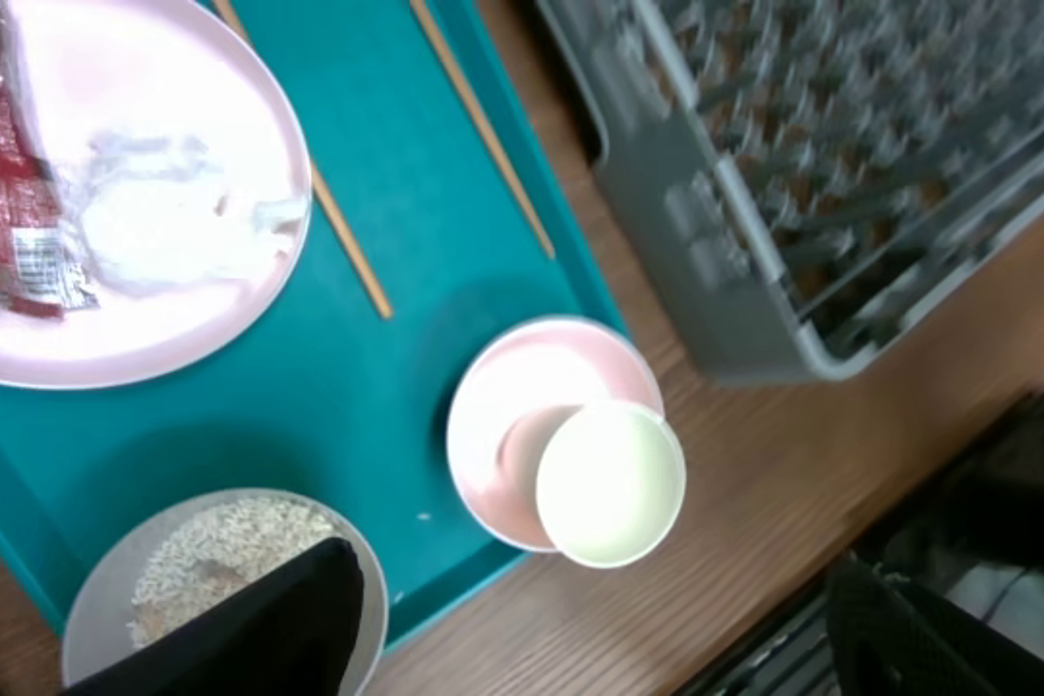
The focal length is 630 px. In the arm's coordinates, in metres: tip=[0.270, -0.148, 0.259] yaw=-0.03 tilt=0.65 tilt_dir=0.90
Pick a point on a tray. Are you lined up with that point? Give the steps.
Tray: at (306, 414)
Spot straight below the gripper: (389, 433)
Offset right in the picture ≈ -0.040 m
Offset up in the picture ≈ 0.010 m
Picture right, in the arm's axes = (cos(yaw), sin(yaw)) = (cos(-0.03), sin(-0.03)) = (1.000, -0.030)
Picture up, in the arm's axes = (-sin(yaw), cos(yaw)) = (0.030, 1.000)
Move = offset right × picture right + offset up × picture up = -0.040 × (1.000, -0.030) + 0.010 × (0.030, 1.000) = (-0.040, 0.011) m
Target = tip + move = (0.270, -0.148) + (-0.040, 0.011) = (0.230, -0.137) m
Distance to move = √((-0.040)² + 0.011²) = 0.041 m
Lined up (within 0.02 m)? 0.041 ≥ 0.02, so no
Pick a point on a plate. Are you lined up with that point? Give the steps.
Plate: at (138, 64)
Spot straight below the gripper: (389, 433)
Offset right in the picture ≈ -0.116 m
Offset up in the picture ≈ 0.171 m
Picture right, in the arm's axes = (cos(yaw), sin(yaw)) = (cos(-0.03), sin(-0.03)) = (1.000, -0.030)
Picture up, in the arm's axes = (-sin(yaw), cos(yaw)) = (0.030, 1.000)
Move = offset right × picture right + offset up × picture up = -0.116 × (1.000, -0.030) + 0.171 × (0.030, 1.000) = (-0.111, 0.174) m
Target = tip + move = (0.270, -0.148) + (-0.111, 0.174) = (0.159, 0.026) m
Distance to move = √((-0.111)² + 0.174²) = 0.206 m
Lined up (within 0.02 m)? 0.206 ≥ 0.02, so no
